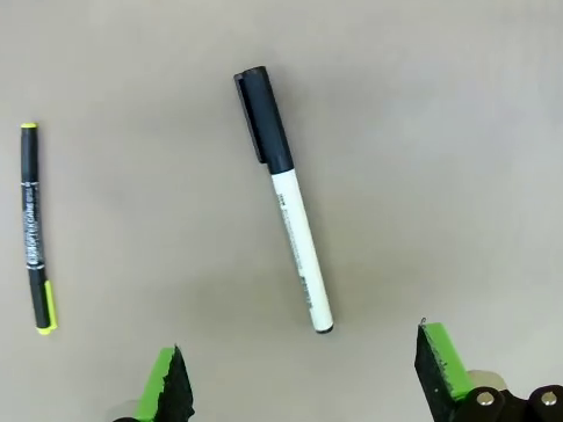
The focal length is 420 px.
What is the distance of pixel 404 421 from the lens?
23.2cm

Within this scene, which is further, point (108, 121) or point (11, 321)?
point (11, 321)

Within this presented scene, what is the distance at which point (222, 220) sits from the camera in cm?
21.2

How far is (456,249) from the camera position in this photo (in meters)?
0.204

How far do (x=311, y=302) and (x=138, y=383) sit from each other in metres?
0.128

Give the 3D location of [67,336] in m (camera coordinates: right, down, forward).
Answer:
(-0.138, 0.082, 0.240)

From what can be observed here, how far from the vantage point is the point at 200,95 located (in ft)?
0.650

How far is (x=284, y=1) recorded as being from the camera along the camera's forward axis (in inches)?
7.23

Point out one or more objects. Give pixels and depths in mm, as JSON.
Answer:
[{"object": "pen", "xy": [35, 228], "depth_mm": 220}, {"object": "marker", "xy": [286, 199], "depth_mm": 200}]

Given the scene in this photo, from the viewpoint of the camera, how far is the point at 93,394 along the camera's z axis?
0.820ft

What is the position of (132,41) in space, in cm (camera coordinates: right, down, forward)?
(-7.5, -8.7, 19.4)

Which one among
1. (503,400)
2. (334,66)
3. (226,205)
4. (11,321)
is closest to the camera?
(503,400)

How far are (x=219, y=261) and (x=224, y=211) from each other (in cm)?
2.7

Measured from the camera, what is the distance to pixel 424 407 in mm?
229

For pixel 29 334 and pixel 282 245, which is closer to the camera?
pixel 282 245

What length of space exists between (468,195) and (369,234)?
0.179 ft

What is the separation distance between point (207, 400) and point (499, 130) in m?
0.227

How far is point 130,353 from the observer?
0.237m
